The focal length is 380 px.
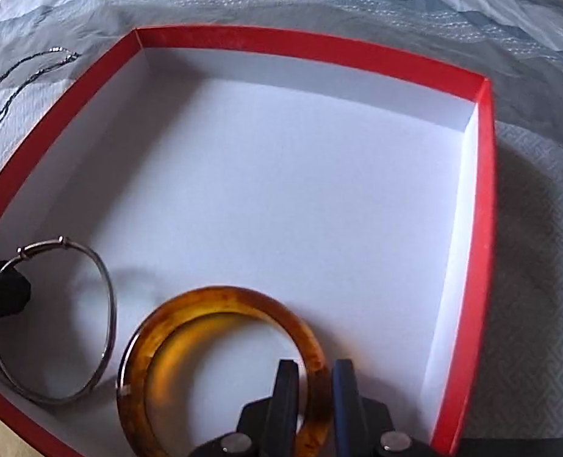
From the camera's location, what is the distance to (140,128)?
0.199 meters

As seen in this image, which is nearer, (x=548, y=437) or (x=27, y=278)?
(x=548, y=437)

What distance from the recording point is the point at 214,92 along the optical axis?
0.700 ft

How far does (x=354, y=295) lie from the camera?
0.137m

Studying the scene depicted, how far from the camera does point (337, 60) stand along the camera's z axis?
18.0 cm

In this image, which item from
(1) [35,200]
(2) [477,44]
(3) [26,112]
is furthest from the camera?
(2) [477,44]

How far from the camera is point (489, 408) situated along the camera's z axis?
106 mm

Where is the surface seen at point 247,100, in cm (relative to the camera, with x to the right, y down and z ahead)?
(-2.0, -7.4, 20.7)

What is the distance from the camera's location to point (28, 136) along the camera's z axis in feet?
0.505

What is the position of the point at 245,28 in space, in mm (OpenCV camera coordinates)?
(-21, -109, 183)

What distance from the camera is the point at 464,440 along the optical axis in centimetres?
10.1

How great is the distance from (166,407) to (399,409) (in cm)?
8.0

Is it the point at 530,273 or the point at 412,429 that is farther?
the point at 530,273

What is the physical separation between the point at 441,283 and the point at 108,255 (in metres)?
0.140

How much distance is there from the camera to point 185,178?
175mm

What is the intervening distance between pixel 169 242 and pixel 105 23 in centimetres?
29.8

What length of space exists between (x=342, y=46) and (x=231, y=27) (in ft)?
0.203

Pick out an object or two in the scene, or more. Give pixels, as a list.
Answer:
- amber bangle [175,325]
